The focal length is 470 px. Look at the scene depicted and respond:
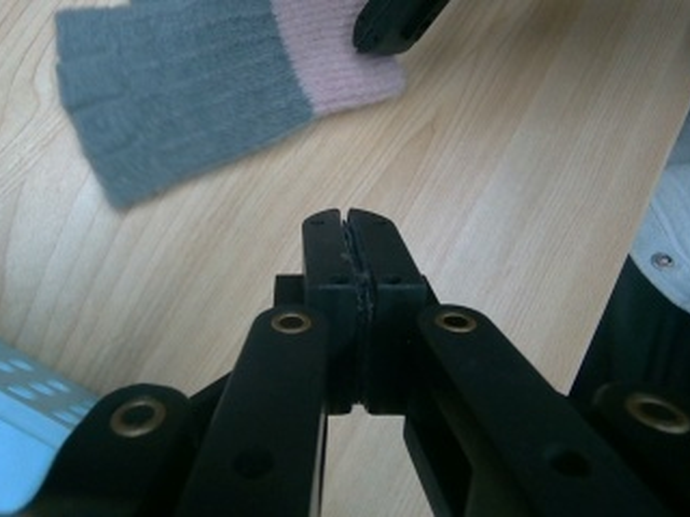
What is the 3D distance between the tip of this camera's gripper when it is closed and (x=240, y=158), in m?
0.12

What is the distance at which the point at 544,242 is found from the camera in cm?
24.2

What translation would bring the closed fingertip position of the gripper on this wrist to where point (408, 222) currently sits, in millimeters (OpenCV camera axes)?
(33, -12, 118)

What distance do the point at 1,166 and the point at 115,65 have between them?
0.07 metres

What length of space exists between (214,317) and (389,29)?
143mm

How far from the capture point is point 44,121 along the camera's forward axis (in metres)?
0.19

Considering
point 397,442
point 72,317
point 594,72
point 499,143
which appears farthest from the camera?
point 594,72

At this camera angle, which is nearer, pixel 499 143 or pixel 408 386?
pixel 408 386

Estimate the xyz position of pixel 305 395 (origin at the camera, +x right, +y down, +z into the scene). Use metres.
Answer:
(-0.005, 0.018, 0.061)

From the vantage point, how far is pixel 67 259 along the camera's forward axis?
0.19m

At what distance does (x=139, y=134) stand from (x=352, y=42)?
0.11 meters

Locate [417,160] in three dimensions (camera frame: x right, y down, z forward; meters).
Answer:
(0.035, -0.048, 0.232)

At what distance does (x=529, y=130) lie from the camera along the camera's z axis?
0.821 ft

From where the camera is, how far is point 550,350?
0.23 meters

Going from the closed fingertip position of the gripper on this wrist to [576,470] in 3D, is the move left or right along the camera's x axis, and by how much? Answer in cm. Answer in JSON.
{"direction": "right", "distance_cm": 2.8}

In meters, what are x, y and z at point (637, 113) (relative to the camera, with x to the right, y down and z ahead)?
(0.162, -0.081, 0.270)

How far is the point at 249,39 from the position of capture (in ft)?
0.70

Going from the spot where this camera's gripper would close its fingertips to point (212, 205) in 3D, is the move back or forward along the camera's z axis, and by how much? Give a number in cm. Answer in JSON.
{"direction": "forward", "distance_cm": 9.7}

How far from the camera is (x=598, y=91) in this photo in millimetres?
266

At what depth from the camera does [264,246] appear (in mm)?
208

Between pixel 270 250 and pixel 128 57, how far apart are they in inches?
4.22

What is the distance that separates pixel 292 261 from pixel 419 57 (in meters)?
0.12

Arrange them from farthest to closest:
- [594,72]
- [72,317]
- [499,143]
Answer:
1. [594,72]
2. [499,143]
3. [72,317]

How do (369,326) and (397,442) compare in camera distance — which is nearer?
(369,326)

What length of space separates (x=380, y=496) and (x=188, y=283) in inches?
4.89

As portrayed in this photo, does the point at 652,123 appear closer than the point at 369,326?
No

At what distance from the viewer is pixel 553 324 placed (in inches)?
9.31
